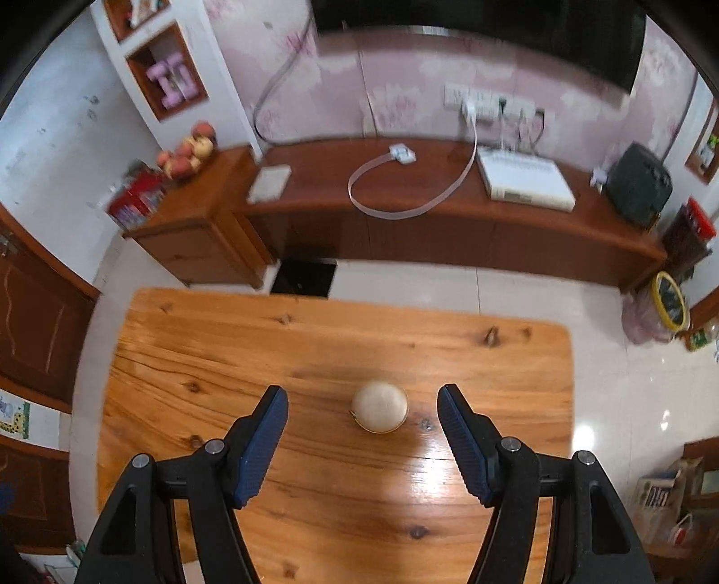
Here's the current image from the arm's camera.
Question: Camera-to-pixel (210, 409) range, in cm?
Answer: Around 26.5 cm.

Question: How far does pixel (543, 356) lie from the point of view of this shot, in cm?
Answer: Around 25.4 cm.

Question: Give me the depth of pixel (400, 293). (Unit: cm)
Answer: Around 101.1 cm.

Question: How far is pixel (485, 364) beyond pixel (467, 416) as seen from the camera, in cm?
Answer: Around 16.9 cm.

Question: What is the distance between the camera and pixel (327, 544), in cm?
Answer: Around 20.1 cm.

